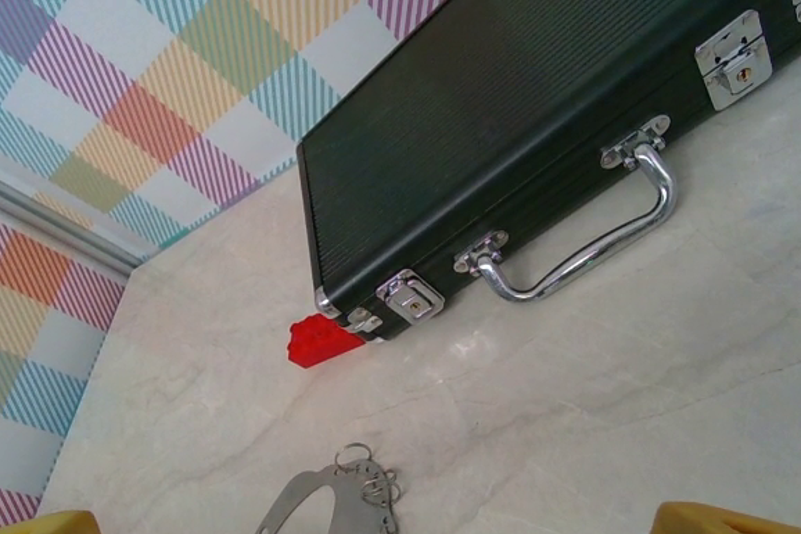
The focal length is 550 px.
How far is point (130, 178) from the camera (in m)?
0.731
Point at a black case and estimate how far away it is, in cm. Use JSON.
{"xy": [510, 122], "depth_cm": 28.5}
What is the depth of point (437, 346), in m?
0.343
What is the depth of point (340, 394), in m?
0.387
